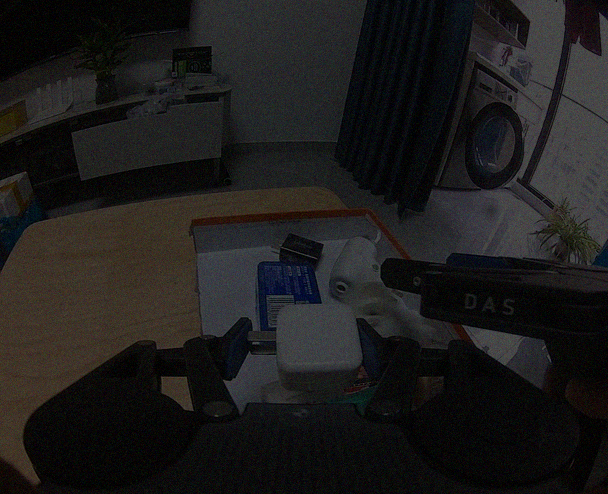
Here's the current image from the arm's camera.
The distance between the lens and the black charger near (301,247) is 33.0 centimetres.
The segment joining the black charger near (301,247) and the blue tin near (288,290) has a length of 8.5 centimetres.
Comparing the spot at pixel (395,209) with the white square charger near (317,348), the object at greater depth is the spot at pixel (395,209).
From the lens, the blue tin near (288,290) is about 25.8 centimetres away.
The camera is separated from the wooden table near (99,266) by 29.2 centimetres.
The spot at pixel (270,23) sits 105.4 centimetres from the camera.
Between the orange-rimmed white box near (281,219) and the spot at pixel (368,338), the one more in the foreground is the spot at pixel (368,338).
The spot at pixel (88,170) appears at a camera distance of 82.2 centimetres.
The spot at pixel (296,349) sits 12.2 centimetres from the camera.
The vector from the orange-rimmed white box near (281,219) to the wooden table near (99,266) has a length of 24.3 centimetres.
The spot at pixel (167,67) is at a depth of 104.1 centimetres.
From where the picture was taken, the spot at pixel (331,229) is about 36.3 centimetres away.
